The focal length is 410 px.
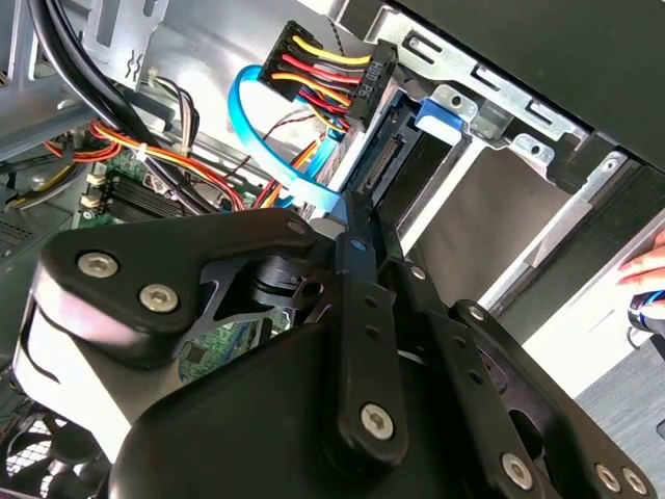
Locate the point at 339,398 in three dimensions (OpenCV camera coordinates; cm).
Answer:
(0.1, 2.5, 6.7)

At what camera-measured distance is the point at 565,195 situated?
15.3 centimetres

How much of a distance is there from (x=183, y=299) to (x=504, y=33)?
0.374 feet

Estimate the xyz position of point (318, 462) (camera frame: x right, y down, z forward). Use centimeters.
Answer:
(-0.2, 3.3, 6.2)

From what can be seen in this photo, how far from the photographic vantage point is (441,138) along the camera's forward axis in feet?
0.481

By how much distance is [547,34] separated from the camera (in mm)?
118

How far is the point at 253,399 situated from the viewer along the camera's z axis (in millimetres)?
67

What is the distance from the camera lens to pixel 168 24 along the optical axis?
27.3 cm

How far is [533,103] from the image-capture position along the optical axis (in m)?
0.131

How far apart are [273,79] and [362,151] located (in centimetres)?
4.3

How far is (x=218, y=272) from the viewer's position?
0.092 meters

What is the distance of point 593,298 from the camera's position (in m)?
0.375

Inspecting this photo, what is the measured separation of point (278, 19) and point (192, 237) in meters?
0.232

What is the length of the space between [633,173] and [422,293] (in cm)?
9.1

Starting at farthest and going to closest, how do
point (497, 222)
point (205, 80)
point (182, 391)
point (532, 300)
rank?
point (205, 80)
point (497, 222)
point (532, 300)
point (182, 391)

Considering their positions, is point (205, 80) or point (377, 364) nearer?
point (377, 364)

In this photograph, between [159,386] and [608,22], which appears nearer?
[159,386]

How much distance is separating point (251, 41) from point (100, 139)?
0.405ft

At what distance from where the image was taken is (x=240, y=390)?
0.068 meters

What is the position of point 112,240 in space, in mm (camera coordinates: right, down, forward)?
(-42, -1, 79)

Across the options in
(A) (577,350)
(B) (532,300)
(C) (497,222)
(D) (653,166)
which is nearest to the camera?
(D) (653,166)

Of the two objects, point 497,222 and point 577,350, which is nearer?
point 497,222

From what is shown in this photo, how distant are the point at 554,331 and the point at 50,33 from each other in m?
0.436
